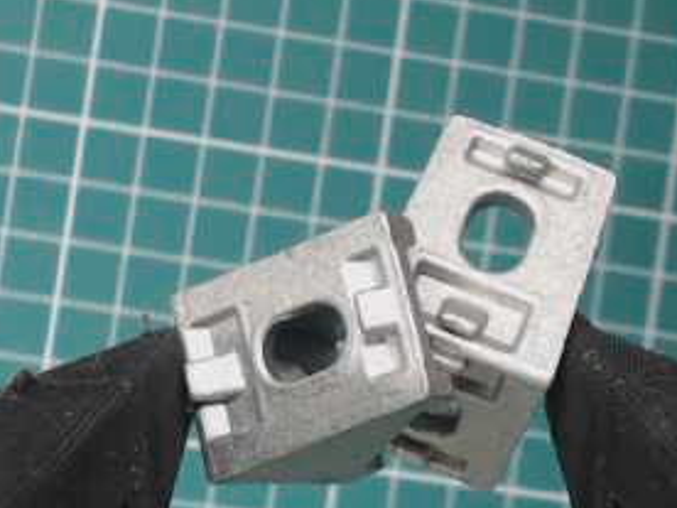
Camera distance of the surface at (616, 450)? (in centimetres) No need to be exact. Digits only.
13
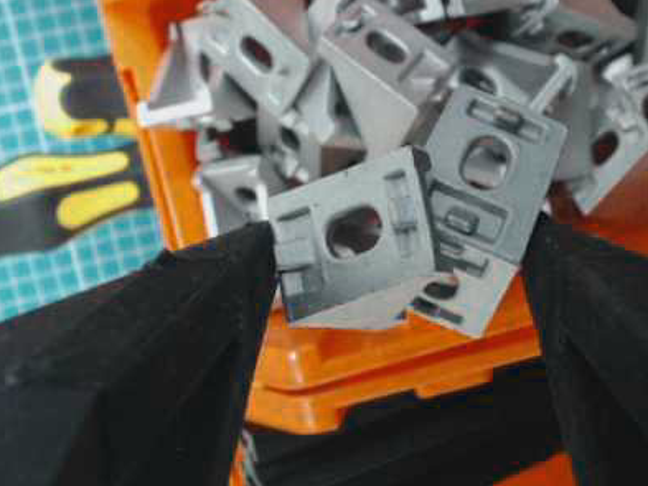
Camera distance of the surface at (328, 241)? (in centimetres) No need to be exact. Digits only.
15
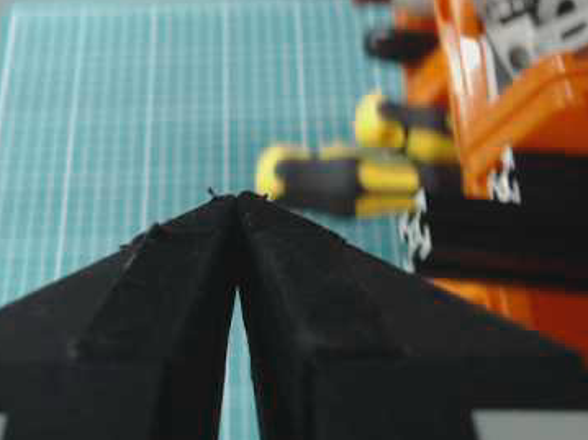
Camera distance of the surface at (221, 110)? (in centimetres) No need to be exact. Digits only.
67
